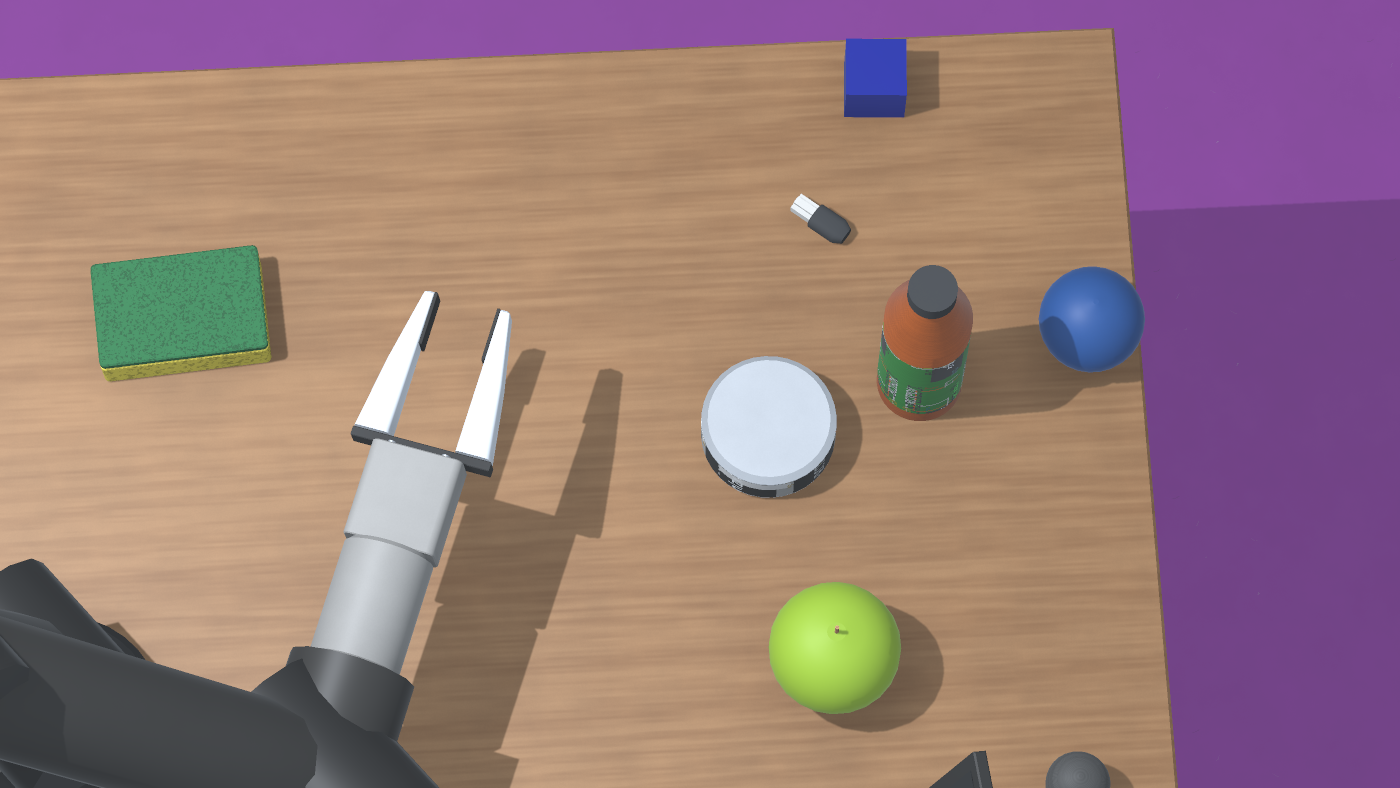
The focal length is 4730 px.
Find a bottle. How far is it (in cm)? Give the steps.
Position in the image: (924, 345)
Endpoints: (881, 336), (967, 348)
Size in the image = sqrt((967 - 881)^2 + (348 - 336)^2) = 87 px
Real size: about 5.3 cm
Distance from the camera = focal length * real size / size in the image = 4730 * 5.3 / 87 = 288.1 cm
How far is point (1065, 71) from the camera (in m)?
3.072
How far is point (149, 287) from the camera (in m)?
2.989
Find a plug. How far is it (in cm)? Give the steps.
Position in the image: (821, 219)
Endpoints: (794, 201), (846, 236)
Size in the image = sqrt((846 - 794)^2 + (236 - 201)^2) = 63 px
Real size: about 4.1 cm
Distance from the camera = focal length * real size / size in the image = 4730 * 4.1 / 63 = 307.8 cm
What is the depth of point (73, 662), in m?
2.641
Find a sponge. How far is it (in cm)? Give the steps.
Position in the image: (180, 313)
Endpoints: (95, 323), (265, 303)
Size in the image = sqrt((265 - 95)^2 + (323 - 303)^2) = 171 px
Real size: about 10.8 cm
Distance from the camera = focal length * real size / size in the image = 4730 * 10.8 / 171 = 298.7 cm
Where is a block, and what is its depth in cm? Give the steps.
Position in the image: (875, 78)
Endpoints: (875, 39), (875, 116)
Size in the image = 116 - 39 = 77 px
Real size: about 5.0 cm
Distance from the camera = focal length * real size / size in the image = 4730 * 5.0 / 77 = 307.1 cm
